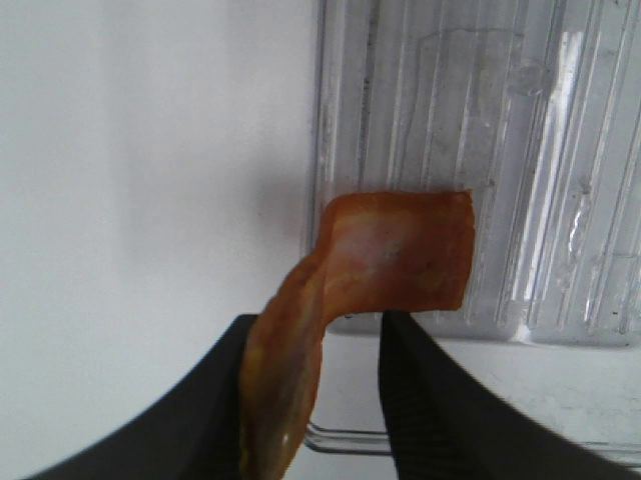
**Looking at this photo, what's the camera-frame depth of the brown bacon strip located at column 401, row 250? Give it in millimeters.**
166 millimeters

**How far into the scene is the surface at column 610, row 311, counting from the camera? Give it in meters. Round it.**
0.18 meters

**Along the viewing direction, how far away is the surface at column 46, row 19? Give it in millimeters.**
149 millimeters

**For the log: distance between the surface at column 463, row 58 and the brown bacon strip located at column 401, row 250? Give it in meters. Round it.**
0.06 meters

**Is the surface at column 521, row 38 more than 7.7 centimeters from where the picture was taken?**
yes

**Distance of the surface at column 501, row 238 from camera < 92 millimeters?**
no

